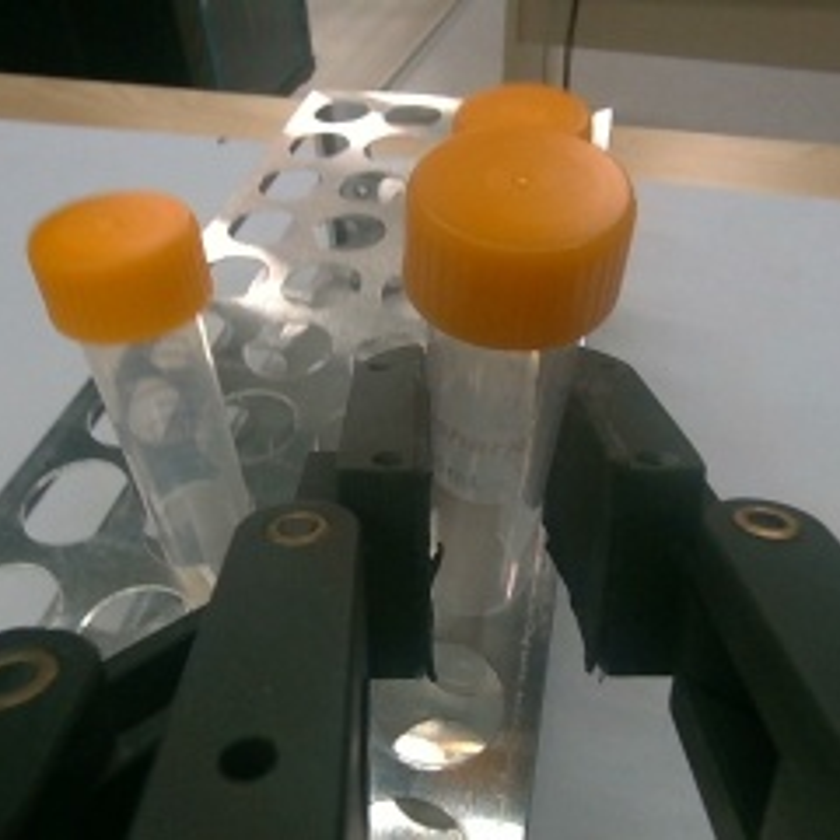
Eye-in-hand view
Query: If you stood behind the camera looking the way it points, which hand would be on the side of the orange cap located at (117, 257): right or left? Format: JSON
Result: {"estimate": "left"}
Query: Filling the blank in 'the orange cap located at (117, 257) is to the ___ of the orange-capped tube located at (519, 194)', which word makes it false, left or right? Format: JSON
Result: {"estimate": "right"}
